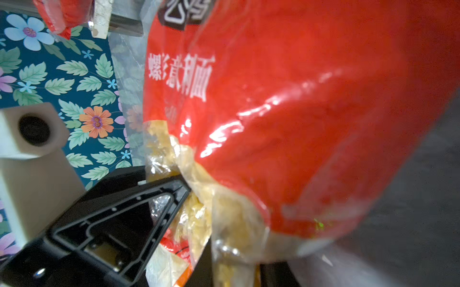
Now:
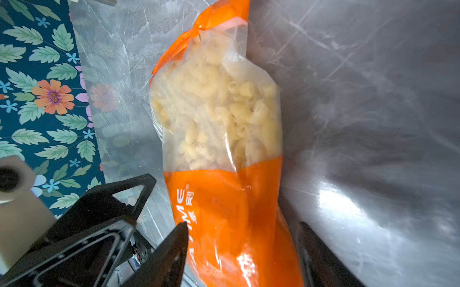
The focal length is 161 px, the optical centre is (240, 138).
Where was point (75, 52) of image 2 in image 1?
[114, 78]
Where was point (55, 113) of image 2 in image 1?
[98, 137]
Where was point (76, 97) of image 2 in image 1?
[115, 120]
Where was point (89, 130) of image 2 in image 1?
[126, 150]
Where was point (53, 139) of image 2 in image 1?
[96, 161]
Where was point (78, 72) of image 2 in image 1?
[117, 96]
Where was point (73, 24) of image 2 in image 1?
[112, 53]
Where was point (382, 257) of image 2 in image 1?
out of view
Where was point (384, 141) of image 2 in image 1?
out of view
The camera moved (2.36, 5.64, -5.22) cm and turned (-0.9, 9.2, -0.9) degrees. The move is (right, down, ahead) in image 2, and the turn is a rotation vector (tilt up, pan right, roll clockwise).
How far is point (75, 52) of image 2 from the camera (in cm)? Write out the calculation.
Same point in image 1: (114, 78)
Lens distortion: small, but non-square pixels can throw off triangulation
Depth ≈ 56.4 cm
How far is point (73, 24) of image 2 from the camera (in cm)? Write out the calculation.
Same point in image 1: (112, 53)
Lens distortion: small, but non-square pixels can throw off triangulation
Depth ≈ 49.2 cm
